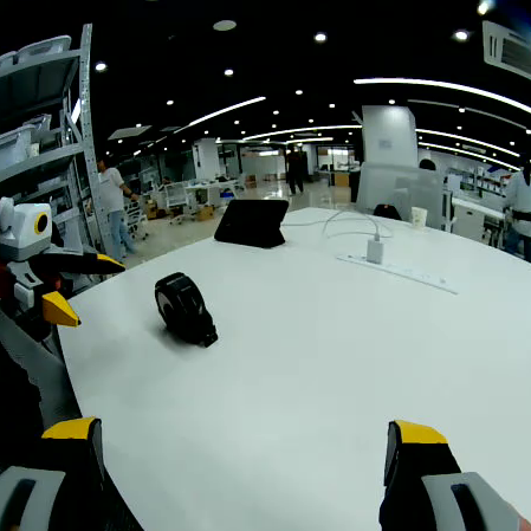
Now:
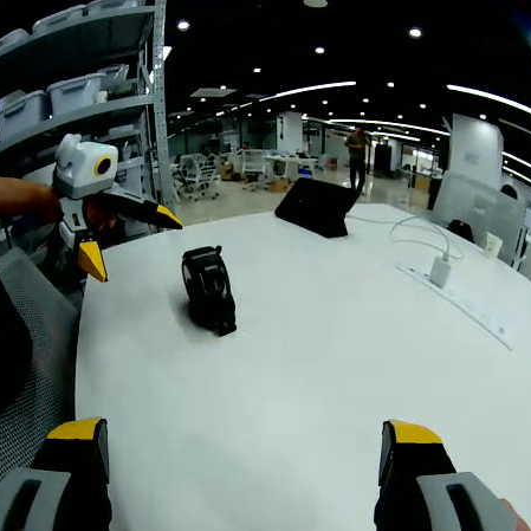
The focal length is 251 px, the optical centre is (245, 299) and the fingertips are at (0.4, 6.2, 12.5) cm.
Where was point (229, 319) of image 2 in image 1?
[210, 330]
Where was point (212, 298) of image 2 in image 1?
[191, 316]
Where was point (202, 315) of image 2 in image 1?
[186, 332]
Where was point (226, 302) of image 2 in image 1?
[203, 317]
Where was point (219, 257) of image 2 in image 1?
[188, 279]
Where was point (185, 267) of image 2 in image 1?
[160, 295]
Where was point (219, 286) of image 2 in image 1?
[196, 303]
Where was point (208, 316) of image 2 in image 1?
[192, 332]
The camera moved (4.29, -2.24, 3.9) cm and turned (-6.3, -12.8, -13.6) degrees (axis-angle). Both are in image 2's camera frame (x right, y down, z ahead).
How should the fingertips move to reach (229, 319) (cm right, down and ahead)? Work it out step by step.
In image 1: (210, 330)
Lens distortion: small
Without the rotation = (210, 330) rotated by (6.3, 12.8, 13.6) degrees = (263, 300)
Disparity in x = 263 − 229 = 34 px
Pixels from centre = 263 − 245 = 18 px
Depth = (focal length × move right − pixels from centre × move ahead) ÷ disparity = (251 × 4.29 − 18 × 3.9) ÷ 34 = (1076.79 − 70.2) ÷ 34 = 1006.59 ÷ 34 = 29.6 cm
Right of the camera = (x − centre x) × depth ÷ focal length = (229 − 245) × 29.6 ÷ 251 = -1.9 cm
Down from the camera = (y − centre y) × depth ÷ focal length = (319 − 299) × 29.6 ÷ 251 = 2.4 cm
From the fingertips = (right, down, depth) − fingertips = (-1.9, 2.4, 29.6) − (0.4, 6.2, 12.5) = (-2.3, -3.8, 17.1) cm
Between the fingers? no
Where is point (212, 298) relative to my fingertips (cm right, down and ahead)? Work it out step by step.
In image 1: (191, 316)
Lens distortion: small
Without the rotation = (191, 316) rotated by (6.3, 12.8, 13.6) degrees = (248, 282)
Disparity in x = 248 − 212 = 36 px
Pixels from centre = 248 − 245 = 3 px
Depth = (focal length × move right − pixels from centre × move ahead) ÷ disparity = (251 × 4.29 − 3 × 3.9) ÷ 36 = (1076.79 − 11.7) ÷ 36 = 1065.09 ÷ 36 = 29.6 cm
Right of the camera = (x − centre x) × depth ÷ focal length = (212 − 245) × 29.6 ÷ 251 = -3.9 cm
Down from the camera = (y − centre y) × depth ÷ focal length = (298 − 299) × 29.6 ÷ 251 = -0.1 cm
From the fingertips = (right, down, depth) − fingertips = (-3.9, -0.1, 29.6) − (0.4, 6.2, 12.5) = (-4.3, -6.3, 17.1) cm
Between the fingers? no
